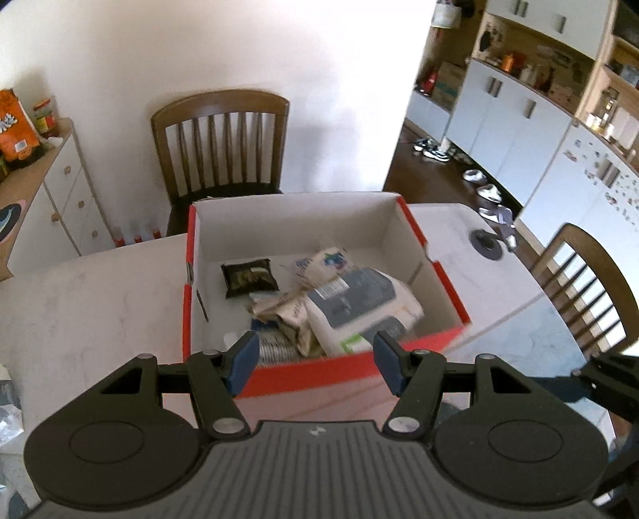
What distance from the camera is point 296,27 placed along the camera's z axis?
28.43 inches

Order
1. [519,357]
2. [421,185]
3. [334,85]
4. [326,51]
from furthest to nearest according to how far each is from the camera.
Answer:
[421,185] > [334,85] > [326,51] > [519,357]

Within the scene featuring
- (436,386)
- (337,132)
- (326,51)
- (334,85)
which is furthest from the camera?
(337,132)

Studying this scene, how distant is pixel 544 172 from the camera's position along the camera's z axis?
1534mm

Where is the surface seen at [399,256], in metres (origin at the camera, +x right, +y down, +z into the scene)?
(0.118, -0.012, 0.414)

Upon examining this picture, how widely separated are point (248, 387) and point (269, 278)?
15.2cm

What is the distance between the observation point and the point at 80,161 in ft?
2.374

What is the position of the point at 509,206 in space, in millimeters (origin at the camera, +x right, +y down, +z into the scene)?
(1507, -461, 1954)

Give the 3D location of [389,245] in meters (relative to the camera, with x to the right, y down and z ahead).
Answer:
(0.110, -0.030, 0.440)

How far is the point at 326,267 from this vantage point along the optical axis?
1.232ft

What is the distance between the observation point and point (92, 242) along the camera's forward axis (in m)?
0.800

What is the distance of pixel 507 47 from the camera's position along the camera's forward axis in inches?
62.30

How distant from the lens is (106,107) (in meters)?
0.674

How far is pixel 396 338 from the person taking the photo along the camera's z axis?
28.2cm

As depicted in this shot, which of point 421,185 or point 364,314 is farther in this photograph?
point 421,185

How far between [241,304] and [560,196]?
2.097 meters

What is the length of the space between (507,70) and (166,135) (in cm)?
241.4

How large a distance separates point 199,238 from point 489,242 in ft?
1.745

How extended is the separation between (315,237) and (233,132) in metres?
0.724

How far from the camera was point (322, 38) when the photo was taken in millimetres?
778

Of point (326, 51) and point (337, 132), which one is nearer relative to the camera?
point (326, 51)

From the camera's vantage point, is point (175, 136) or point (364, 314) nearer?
point (364, 314)

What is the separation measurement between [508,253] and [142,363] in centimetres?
64.1
